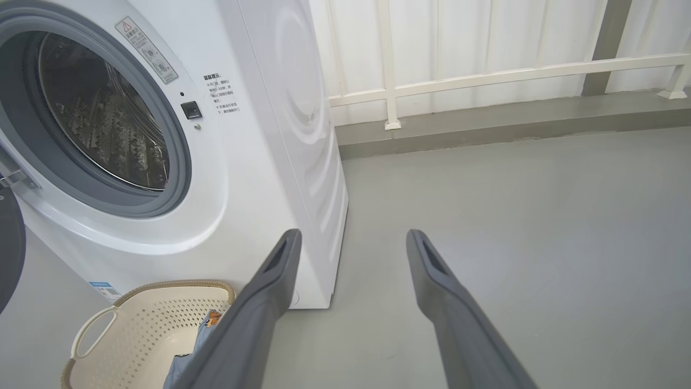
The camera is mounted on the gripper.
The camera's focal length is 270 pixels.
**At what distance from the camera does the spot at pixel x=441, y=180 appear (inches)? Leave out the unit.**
35.9

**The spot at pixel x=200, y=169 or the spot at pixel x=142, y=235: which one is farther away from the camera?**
spot at pixel x=142, y=235

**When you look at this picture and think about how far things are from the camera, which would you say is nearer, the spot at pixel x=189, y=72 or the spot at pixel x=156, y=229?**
spot at pixel x=189, y=72

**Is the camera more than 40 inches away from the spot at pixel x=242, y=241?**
no

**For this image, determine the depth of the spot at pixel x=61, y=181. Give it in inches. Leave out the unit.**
17.3

